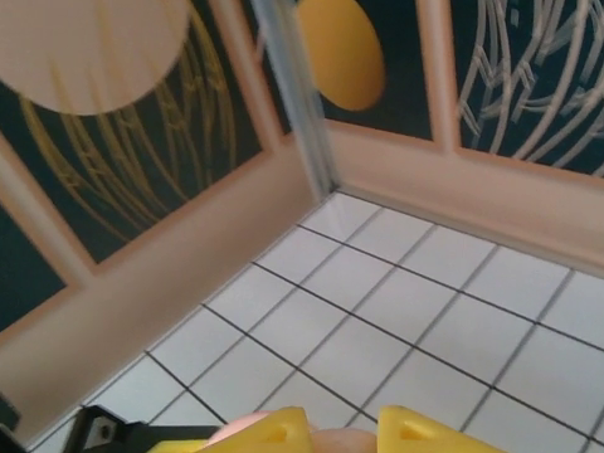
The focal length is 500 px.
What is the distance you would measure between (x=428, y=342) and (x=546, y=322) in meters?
0.135

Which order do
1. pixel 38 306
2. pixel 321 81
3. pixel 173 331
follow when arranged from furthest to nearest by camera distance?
pixel 321 81, pixel 173 331, pixel 38 306

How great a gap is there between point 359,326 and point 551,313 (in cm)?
22.6

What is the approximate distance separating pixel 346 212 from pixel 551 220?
0.314 metres

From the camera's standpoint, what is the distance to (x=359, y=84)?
28.77 inches

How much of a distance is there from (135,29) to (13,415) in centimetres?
55.7

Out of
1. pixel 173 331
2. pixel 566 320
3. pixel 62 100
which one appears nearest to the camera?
pixel 566 320

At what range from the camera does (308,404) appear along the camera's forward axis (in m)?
0.545

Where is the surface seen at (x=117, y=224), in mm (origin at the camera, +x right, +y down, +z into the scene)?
(-247, -2, 686)

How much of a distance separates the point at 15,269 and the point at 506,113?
61.4 cm

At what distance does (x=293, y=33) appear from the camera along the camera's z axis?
755mm

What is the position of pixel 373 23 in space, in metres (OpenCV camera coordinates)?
(0.092, -0.261, 0.648)

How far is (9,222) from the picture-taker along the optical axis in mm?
596

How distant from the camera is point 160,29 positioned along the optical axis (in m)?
0.653

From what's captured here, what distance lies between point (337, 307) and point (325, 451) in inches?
22.25

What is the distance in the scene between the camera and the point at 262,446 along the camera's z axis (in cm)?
7.5

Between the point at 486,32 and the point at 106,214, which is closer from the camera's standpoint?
the point at 486,32

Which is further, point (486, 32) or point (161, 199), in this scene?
point (161, 199)

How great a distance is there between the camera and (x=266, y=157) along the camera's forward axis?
2.706 ft

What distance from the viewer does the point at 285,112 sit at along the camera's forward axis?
82.5 centimetres

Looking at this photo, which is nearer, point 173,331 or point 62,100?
point 62,100

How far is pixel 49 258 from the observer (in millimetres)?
636

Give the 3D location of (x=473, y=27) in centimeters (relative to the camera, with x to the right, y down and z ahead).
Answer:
(19.0, -22.0, 54.7)
